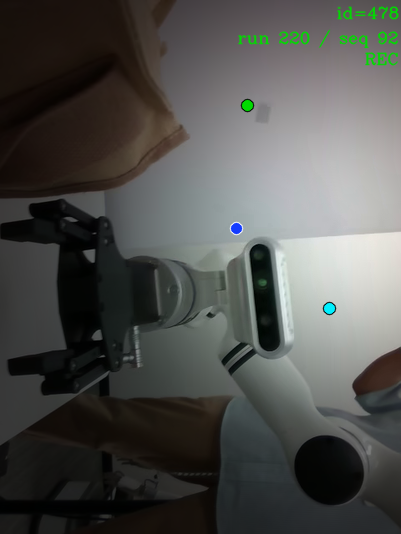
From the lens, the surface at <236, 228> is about 638 millimeters away.
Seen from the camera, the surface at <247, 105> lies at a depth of 650 millimeters.
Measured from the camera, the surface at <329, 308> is 1484 millimeters away.
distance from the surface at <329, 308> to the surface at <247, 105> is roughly 954 millimeters
